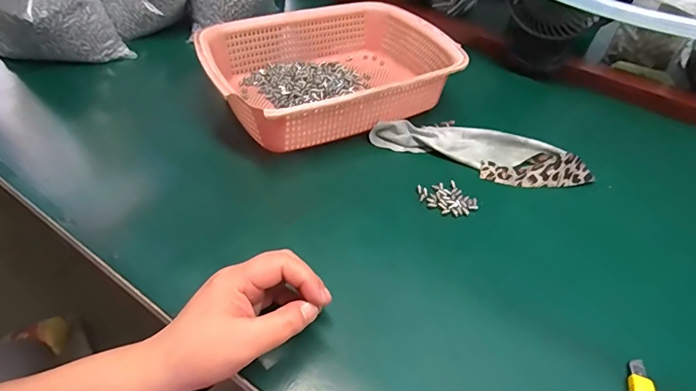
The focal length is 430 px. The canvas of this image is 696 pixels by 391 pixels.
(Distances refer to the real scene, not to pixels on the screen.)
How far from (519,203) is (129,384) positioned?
384 millimetres

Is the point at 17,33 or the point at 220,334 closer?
the point at 220,334

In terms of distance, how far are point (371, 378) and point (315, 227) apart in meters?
0.175

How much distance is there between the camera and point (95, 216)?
0.724 metres

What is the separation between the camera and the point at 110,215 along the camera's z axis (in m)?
0.727

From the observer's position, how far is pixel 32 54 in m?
0.573

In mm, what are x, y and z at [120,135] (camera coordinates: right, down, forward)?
(-353, -94, 676)

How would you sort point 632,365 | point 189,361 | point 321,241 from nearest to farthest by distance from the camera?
point 189,361
point 632,365
point 321,241

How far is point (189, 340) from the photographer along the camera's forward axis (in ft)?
0.894

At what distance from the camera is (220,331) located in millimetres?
270

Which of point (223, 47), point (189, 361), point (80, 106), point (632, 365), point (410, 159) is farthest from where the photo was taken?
point (80, 106)

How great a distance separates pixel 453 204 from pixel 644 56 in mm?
463

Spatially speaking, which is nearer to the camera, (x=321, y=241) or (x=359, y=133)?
(x=321, y=241)

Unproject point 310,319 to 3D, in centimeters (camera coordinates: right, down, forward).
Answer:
(-2.6, 8.7, 30.0)

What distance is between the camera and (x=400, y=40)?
61.2cm

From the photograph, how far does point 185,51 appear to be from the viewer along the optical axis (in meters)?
0.641

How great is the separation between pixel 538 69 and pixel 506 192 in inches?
10.83

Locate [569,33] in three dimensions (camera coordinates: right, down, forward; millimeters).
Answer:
(301, -221, 577)

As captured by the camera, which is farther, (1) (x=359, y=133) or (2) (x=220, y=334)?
(1) (x=359, y=133)

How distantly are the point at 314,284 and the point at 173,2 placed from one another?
52.8 centimetres

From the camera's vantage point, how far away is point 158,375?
26.8 cm

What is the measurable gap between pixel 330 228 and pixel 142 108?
411 mm

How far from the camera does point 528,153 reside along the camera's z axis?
50.4cm
